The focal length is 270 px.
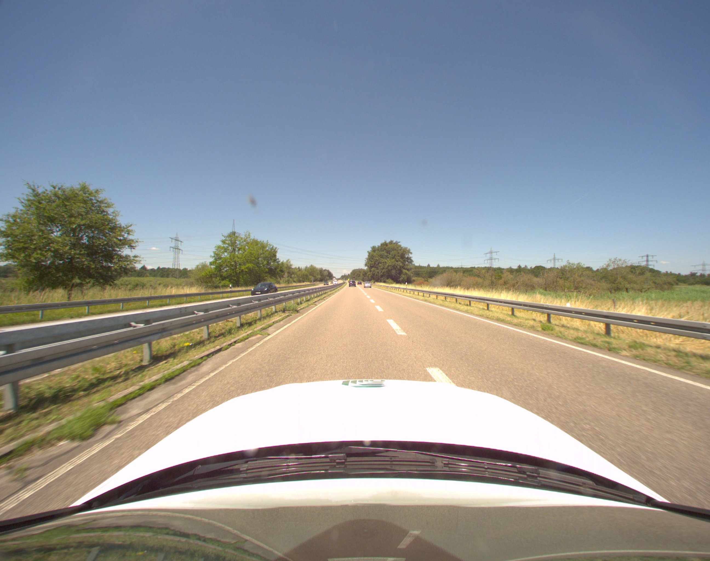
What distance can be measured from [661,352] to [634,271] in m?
62.8

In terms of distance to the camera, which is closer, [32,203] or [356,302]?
[356,302]

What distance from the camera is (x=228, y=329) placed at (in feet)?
26.4

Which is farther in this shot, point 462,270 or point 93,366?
point 462,270

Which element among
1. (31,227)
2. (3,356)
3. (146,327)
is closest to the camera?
(3,356)

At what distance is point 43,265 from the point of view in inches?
821

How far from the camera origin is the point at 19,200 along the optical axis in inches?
820

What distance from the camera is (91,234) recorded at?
24.8 m

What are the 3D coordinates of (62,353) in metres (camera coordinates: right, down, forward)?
(-3.82, 0.94, 3.41)

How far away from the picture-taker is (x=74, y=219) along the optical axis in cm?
1996

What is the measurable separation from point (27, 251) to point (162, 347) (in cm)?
2411

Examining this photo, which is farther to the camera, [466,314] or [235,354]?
[466,314]

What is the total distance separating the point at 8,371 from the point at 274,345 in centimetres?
399

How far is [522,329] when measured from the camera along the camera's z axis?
806cm

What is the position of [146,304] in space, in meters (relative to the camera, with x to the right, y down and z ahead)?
(-15.39, 1.84, 19.17)

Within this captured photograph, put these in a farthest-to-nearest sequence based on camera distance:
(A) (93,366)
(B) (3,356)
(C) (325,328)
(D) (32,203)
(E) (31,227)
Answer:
1. (D) (32,203)
2. (E) (31,227)
3. (C) (325,328)
4. (A) (93,366)
5. (B) (3,356)

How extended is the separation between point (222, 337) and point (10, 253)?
24.4 m

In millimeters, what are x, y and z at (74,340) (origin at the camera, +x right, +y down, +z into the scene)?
(-4346, 920, 4052)

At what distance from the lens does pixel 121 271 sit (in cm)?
2314

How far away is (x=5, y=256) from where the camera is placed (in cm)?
2032

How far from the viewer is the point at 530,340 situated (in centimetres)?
661

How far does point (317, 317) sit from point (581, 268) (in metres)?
51.3

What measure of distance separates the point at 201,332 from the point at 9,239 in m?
22.8
